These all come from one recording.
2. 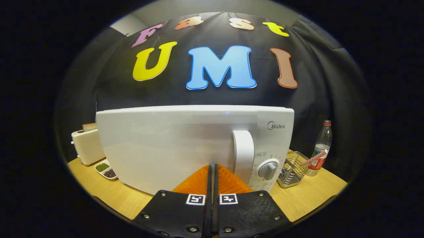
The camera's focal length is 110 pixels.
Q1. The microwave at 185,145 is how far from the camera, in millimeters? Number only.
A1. 138

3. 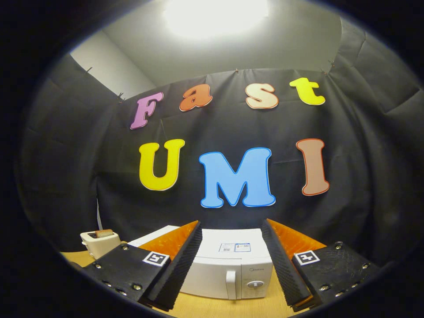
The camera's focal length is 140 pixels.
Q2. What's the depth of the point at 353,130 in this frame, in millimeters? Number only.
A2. 475

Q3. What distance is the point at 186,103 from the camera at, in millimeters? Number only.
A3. 827

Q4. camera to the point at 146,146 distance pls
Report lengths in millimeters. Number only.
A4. 804

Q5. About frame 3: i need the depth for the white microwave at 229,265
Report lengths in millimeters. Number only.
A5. 234

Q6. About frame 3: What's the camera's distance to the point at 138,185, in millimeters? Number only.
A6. 740

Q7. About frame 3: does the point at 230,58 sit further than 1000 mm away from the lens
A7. yep

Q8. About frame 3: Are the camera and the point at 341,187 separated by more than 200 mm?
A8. yep

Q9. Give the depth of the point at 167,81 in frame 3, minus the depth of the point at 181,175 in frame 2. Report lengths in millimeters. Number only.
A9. 1889

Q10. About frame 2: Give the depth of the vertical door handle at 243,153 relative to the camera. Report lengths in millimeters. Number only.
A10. 116

